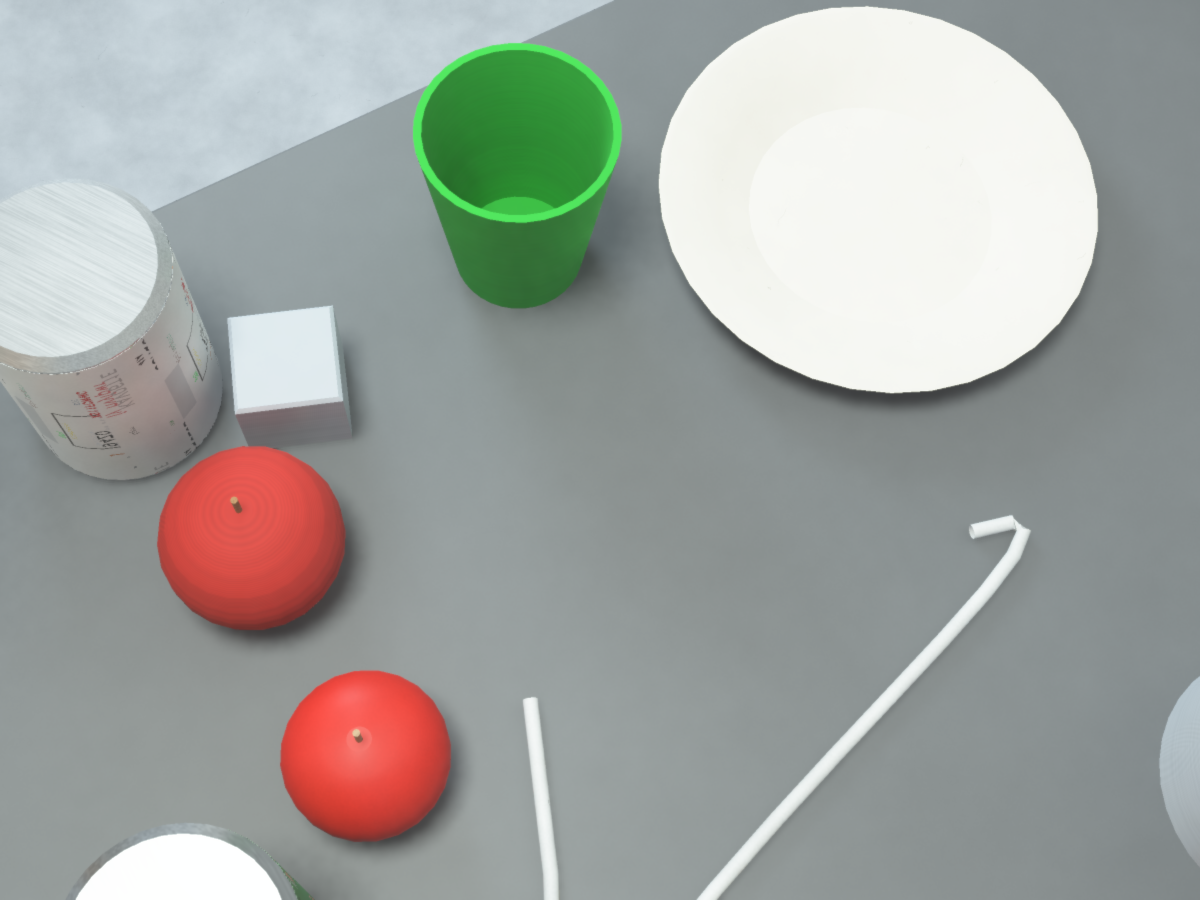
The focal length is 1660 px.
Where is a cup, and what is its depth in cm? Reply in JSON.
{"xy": [517, 162], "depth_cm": 67.8}
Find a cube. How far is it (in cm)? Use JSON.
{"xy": [289, 377], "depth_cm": 62.4}
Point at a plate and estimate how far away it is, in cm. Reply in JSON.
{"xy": [878, 199], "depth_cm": 70.4}
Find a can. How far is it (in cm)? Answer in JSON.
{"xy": [102, 331], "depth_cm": 55.1}
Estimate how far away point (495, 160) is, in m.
0.67
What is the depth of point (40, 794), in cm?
60.3
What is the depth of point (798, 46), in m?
0.71
